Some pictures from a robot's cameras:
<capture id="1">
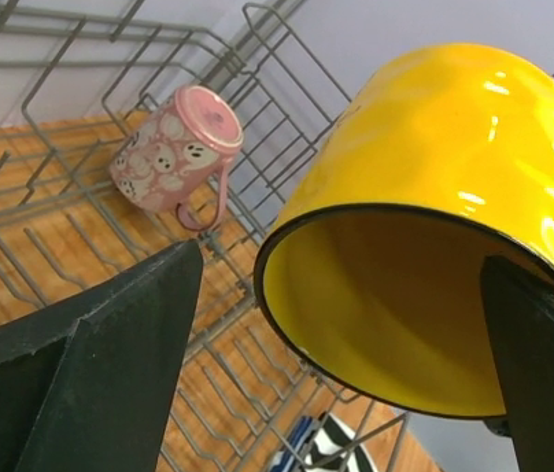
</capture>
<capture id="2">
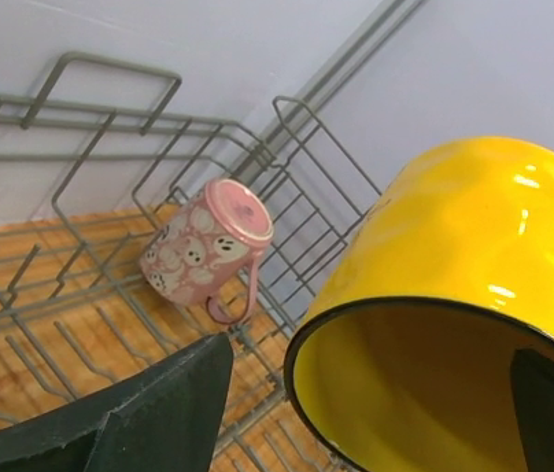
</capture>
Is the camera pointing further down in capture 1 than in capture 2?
yes
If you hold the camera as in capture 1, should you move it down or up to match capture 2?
up
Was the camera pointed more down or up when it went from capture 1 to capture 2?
up
